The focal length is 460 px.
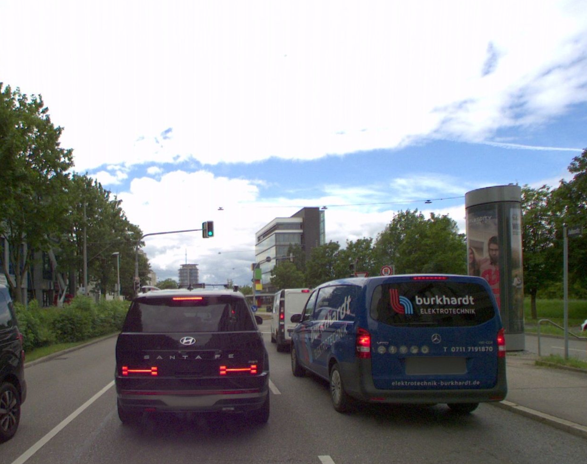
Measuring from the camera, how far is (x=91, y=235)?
130 ft

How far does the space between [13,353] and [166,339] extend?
197cm

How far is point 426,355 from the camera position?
574 centimetres

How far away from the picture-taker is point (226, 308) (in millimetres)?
4945

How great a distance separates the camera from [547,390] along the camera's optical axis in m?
7.69

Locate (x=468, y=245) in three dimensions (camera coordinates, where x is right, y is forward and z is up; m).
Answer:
(5.16, 15.41, -0.52)

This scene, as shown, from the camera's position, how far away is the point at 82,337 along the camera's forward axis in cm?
1680

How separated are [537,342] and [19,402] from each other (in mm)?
23393

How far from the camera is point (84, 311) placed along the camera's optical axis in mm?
16815

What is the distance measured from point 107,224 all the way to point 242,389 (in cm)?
4398

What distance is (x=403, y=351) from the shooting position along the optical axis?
18.7 ft

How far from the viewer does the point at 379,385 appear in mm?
5605

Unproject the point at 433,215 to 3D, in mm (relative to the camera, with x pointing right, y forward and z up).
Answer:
(13462, 50459, 1350)

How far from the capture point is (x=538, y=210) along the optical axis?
127ft

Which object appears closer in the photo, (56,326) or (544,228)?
(56,326)

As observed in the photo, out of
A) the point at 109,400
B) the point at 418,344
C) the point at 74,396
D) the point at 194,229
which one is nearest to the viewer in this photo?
the point at 418,344

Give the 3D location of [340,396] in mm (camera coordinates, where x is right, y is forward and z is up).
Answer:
(596, 6109, -2170)

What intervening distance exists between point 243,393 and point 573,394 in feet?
17.4

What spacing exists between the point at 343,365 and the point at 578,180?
127 feet

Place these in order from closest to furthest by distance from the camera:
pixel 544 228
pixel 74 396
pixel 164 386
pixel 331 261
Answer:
pixel 164 386, pixel 74 396, pixel 544 228, pixel 331 261

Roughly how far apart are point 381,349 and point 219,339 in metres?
2.05

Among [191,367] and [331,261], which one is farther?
[331,261]

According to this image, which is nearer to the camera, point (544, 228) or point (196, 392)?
point (196, 392)
